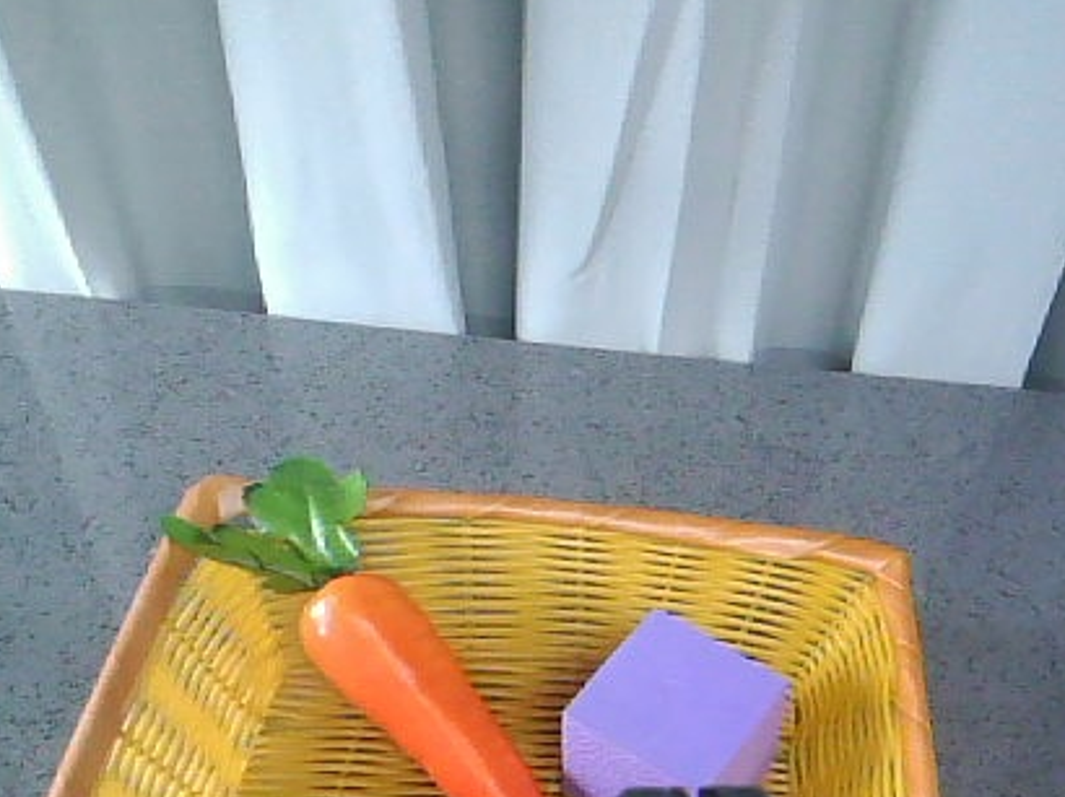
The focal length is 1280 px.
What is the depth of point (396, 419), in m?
0.628
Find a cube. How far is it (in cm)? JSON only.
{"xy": [671, 710], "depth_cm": 45.5}
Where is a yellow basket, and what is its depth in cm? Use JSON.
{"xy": [907, 730], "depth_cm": 46.7}
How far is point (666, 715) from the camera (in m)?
0.453
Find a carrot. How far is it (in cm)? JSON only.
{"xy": [427, 720], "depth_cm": 46.4}
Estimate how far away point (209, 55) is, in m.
0.587
